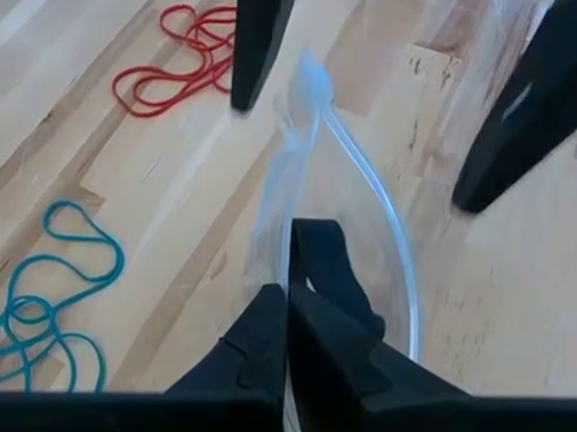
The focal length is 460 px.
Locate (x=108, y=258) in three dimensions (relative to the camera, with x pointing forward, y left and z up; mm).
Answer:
(277, 115, -27)

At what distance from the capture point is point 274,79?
35.1 centimetres

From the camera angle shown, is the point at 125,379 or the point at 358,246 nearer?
the point at 125,379

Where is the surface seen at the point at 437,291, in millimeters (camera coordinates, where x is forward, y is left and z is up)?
(275, -85, -44)

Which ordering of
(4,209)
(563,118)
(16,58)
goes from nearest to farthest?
(563,118) < (4,209) < (16,58)

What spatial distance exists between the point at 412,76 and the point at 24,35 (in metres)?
0.324

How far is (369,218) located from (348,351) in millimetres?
228

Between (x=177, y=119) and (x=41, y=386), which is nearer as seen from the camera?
(x=41, y=386)

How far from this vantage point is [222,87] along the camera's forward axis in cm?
34.4

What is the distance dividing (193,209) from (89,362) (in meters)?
0.113

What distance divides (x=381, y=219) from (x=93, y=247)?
18.5 centimetres

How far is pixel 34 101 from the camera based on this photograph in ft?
1.104

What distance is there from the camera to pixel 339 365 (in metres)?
0.067

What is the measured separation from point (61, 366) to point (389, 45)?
0.327 m

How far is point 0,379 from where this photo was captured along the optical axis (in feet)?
0.782

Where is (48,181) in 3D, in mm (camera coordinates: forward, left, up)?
(303, 169, 25)

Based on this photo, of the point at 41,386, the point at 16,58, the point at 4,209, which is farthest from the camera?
the point at 16,58

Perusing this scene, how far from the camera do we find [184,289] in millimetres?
270

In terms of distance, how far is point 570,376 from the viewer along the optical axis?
255 millimetres

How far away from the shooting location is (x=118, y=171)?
30.8 centimetres

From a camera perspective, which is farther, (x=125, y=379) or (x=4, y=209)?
(x=4, y=209)

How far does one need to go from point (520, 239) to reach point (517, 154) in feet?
0.698

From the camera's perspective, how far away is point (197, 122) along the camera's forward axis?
330 millimetres
